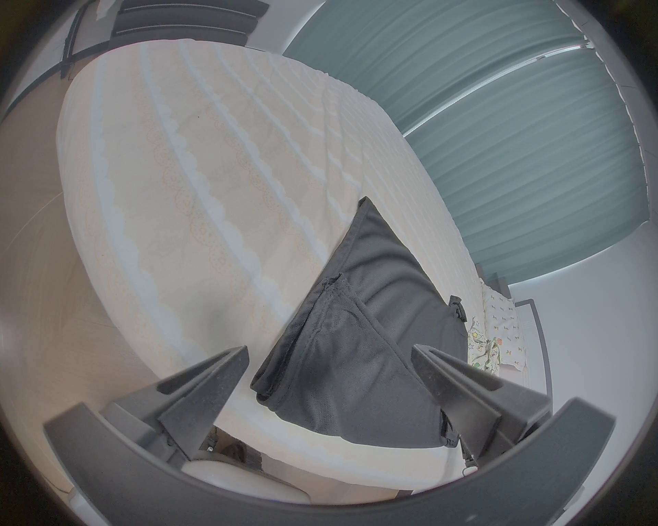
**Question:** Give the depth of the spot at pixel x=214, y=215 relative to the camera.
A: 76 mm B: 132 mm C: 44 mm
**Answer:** B

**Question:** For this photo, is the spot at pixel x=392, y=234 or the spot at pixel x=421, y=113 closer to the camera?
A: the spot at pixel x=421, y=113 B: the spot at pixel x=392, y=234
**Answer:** B

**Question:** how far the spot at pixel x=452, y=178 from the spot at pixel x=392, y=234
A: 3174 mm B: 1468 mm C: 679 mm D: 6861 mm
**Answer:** B

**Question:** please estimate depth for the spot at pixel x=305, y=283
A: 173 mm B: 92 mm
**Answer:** A

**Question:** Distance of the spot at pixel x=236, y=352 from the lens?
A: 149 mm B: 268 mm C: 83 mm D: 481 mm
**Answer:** C

